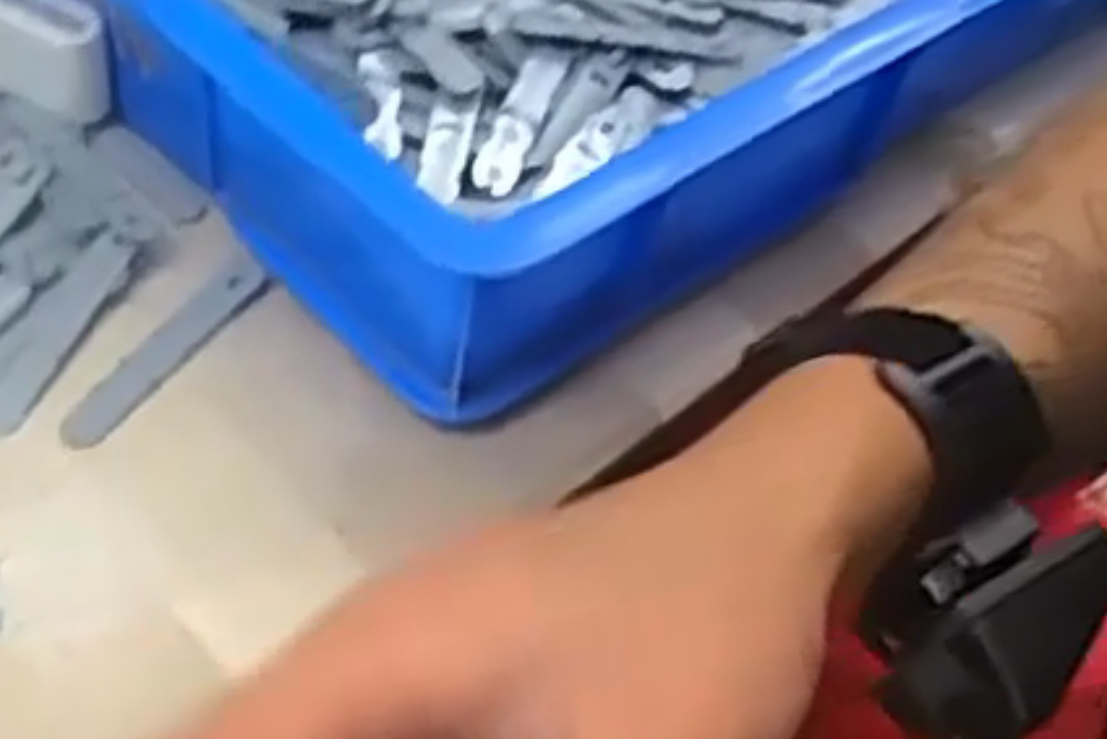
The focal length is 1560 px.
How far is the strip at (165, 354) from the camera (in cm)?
52.2
